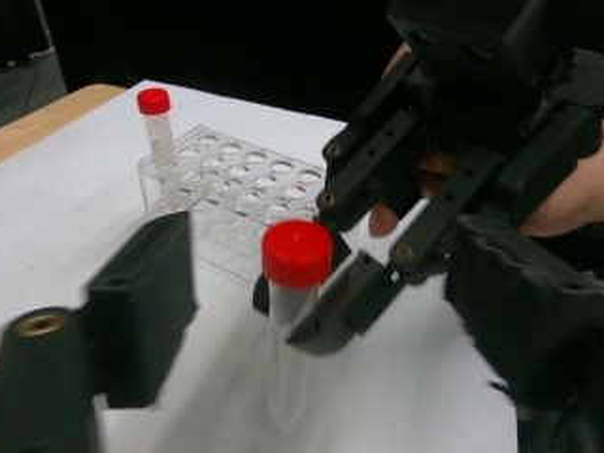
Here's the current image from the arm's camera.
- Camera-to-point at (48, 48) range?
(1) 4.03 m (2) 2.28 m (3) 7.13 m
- 2
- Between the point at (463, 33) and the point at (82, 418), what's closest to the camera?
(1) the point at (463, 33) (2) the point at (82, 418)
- 2
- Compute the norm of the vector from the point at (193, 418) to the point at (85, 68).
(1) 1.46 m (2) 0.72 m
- 1
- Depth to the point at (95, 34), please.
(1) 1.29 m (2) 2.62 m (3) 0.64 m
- 1
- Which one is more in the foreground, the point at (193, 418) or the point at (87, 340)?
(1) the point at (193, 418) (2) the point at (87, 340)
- 2
